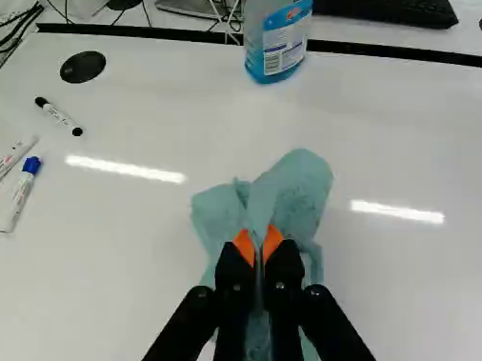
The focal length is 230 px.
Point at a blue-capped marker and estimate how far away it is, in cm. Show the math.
Position in the image: (32, 163)
Opposite edges: (4, 231), (36, 156)
Apparent span = √((36 - 4)² + (231 - 156)²) = 82 px
Actual span ≈ 12.0 cm
Distance from the camera = focal length × actual span / apparent span = 230 × 12.0 / 82 = 33.7 cm
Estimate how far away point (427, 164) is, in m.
0.348
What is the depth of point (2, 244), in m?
0.315
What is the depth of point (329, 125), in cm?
38.0
